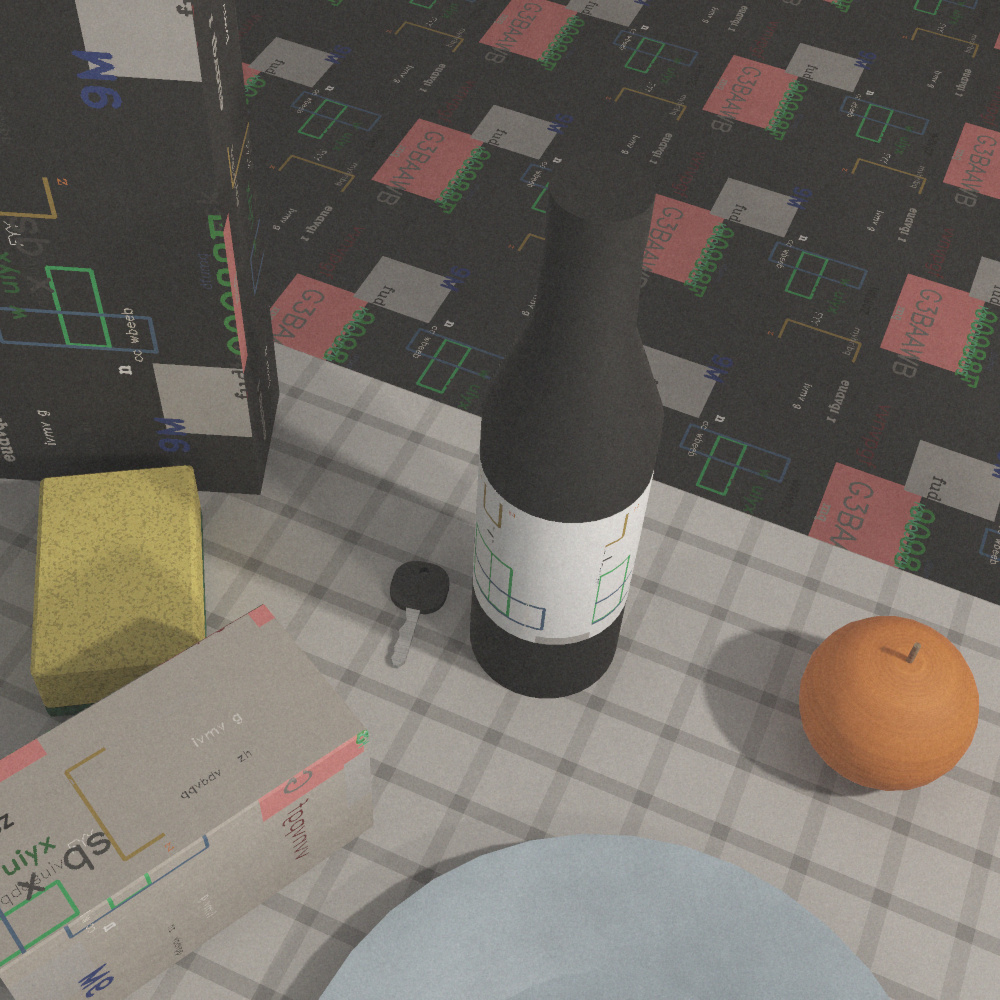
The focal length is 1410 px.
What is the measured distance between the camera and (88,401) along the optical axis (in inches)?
22.32

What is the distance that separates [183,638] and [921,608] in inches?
11.85

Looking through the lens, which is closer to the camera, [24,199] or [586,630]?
[24,199]

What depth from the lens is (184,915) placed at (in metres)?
0.46

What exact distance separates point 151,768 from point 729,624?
24.6cm

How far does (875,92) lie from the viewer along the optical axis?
181.8 cm

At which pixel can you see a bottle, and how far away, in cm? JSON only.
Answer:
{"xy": [568, 443], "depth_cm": 44.0}

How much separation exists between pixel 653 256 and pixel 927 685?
116.0 cm

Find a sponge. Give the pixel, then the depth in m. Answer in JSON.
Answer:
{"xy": [114, 581], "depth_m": 0.541}

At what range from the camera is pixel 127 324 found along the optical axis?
1.743 feet

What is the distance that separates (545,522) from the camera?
1.531 feet

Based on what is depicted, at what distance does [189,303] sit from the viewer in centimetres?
52.1

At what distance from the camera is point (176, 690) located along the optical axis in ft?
1.53

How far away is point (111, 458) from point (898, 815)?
0.35 metres

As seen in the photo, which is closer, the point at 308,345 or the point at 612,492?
the point at 612,492

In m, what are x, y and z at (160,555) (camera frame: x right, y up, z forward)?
(-0.132, -0.022, 0.550)

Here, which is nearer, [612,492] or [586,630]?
[612,492]

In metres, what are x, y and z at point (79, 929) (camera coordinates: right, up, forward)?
(-0.126, -0.128, 0.423)

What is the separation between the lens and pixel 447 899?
1.608 ft
